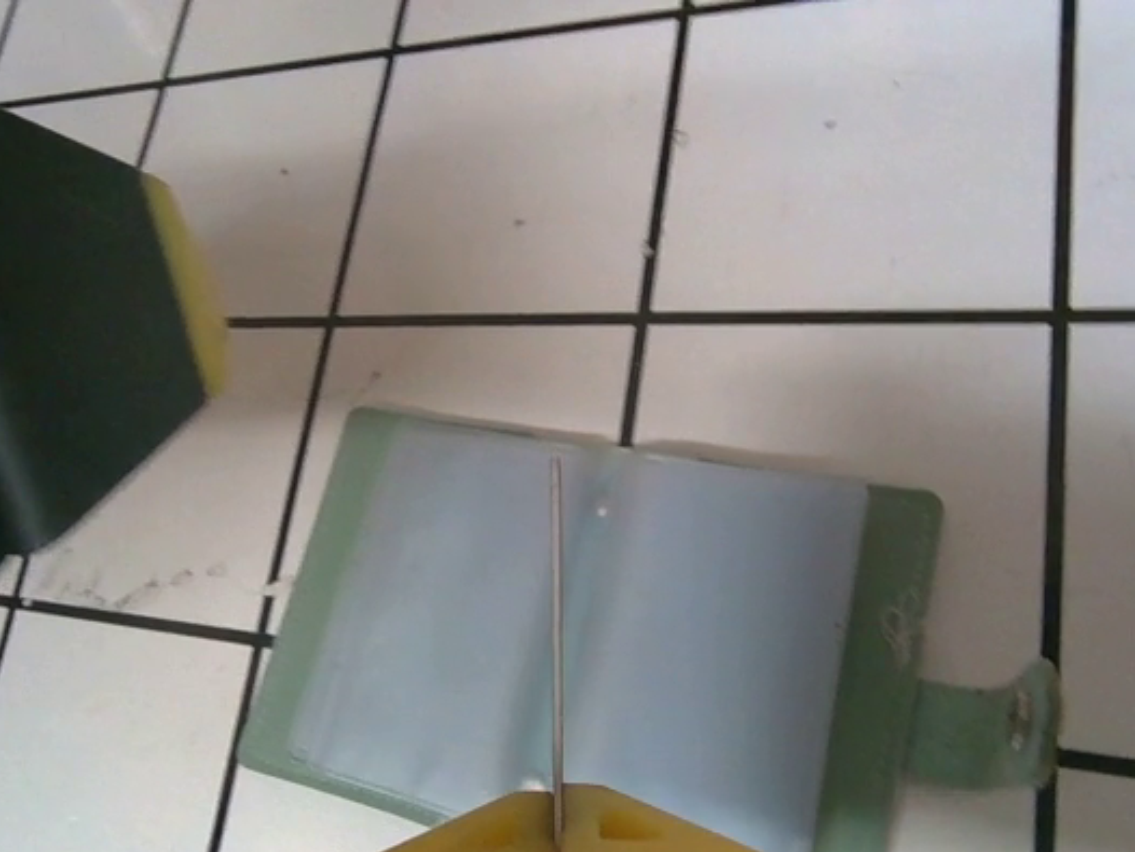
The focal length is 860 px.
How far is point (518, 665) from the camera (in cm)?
21.1
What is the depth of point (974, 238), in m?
0.207
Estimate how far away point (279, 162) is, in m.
0.291
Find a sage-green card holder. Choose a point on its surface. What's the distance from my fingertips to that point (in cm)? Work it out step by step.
Where the fingertips would meet: at (557, 841), depth ≈ 9.3 cm
Sage-green card holder: at (747, 602), depth ≈ 20.0 cm
Ahead = object depth - fingertip depth = 20.0 - 9.3 = 10.7 cm
Right of the fingertips ≈ 4.7 cm
Down from the fingertips ≈ -1.7 cm
Total distance = √(ahead² + right² + down²) = √(10.7² + 4.7² + (-1.7)²) = 11.8 cm
